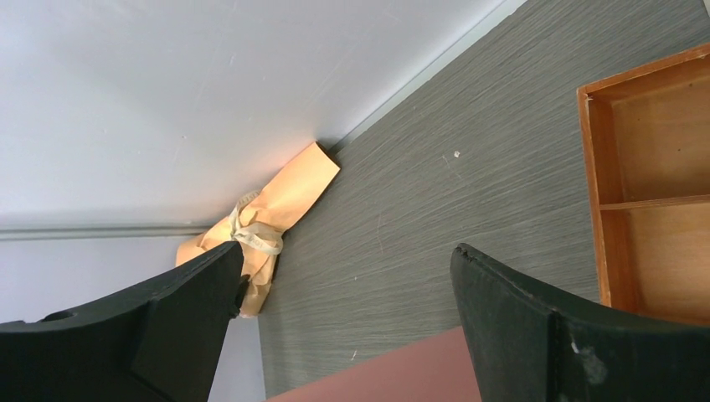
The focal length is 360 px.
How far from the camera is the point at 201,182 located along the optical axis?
72.6cm

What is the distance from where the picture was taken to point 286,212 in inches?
26.82

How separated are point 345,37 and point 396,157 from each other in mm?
170

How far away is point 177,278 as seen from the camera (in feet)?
0.33

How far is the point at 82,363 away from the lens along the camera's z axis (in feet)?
0.20

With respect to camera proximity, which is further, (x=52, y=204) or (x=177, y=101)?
(x=52, y=204)

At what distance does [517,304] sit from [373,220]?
448 millimetres

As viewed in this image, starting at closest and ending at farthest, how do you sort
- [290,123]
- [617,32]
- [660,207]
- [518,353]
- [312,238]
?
[518,353]
[660,207]
[617,32]
[290,123]
[312,238]

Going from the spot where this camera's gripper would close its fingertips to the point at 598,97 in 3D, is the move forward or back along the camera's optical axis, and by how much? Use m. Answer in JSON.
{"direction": "forward", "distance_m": 0.113}

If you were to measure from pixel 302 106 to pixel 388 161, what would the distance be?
147 mm

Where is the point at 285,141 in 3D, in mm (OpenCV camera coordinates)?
(-111, -108, 615)

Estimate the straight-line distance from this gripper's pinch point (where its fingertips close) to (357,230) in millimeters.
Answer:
422

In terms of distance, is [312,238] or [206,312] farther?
[312,238]

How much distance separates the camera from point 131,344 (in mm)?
75

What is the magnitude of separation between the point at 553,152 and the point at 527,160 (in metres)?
0.03

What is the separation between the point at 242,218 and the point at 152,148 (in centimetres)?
21.6

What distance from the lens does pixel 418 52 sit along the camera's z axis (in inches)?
17.46

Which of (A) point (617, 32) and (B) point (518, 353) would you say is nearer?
(B) point (518, 353)

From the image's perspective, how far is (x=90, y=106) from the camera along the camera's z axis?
17.35 inches

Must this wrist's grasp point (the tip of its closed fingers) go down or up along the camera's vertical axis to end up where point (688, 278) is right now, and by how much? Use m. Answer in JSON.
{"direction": "down", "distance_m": 0.031}

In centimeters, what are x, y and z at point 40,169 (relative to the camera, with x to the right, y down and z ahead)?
(-49.2, -5.7, 56.8)

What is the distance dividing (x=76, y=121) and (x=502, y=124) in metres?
0.52

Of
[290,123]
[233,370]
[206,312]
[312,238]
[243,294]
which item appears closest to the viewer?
[206,312]

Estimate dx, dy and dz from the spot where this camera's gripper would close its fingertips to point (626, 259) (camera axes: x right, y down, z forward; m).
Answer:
(0.208, 0.022, 0.116)

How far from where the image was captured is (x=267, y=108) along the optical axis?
0.51 metres

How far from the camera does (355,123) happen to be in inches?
23.21

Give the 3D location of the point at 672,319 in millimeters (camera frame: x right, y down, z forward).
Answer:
(225, 79, 250)
